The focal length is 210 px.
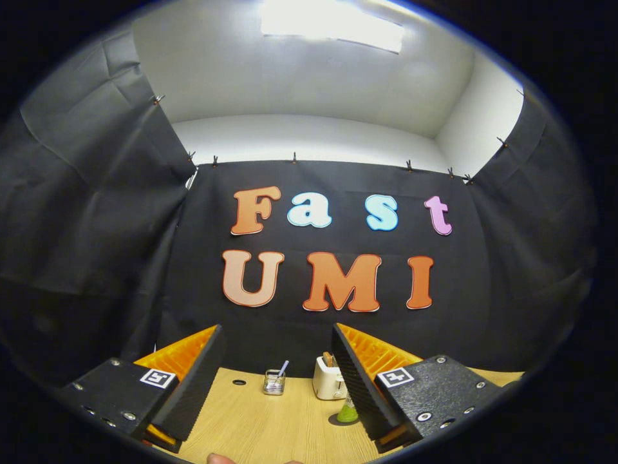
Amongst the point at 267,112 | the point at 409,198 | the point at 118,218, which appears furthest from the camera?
the point at 267,112

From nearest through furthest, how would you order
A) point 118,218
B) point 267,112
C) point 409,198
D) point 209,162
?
point 118,218
point 409,198
point 209,162
point 267,112

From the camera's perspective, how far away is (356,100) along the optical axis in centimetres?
219.4

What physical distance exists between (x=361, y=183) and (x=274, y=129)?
5.964 ft

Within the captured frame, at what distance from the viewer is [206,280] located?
873 mm

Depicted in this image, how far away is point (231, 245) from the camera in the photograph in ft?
3.156

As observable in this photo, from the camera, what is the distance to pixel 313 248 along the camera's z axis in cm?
95.1

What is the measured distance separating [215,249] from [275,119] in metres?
2.418

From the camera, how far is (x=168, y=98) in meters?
1.819

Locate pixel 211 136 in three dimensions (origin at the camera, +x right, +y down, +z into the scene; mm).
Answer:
(-1207, -1438, 2262)

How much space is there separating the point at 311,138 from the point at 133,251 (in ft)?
7.548

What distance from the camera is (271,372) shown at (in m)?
0.614

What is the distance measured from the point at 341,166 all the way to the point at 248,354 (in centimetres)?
127.9

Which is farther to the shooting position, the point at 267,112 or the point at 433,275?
the point at 267,112

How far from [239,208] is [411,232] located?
91.3 centimetres

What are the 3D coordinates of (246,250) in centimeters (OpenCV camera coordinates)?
(-28.8, 9.8, 95.0)

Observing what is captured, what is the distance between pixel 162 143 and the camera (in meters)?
0.792

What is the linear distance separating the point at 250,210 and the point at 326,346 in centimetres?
83.4

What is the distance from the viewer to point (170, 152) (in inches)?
35.14

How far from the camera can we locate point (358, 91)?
2031mm

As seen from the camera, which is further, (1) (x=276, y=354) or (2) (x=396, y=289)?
(2) (x=396, y=289)

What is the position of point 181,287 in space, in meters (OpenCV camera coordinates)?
(-0.595, 0.299, 0.836)

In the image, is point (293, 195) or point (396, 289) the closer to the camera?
point (396, 289)
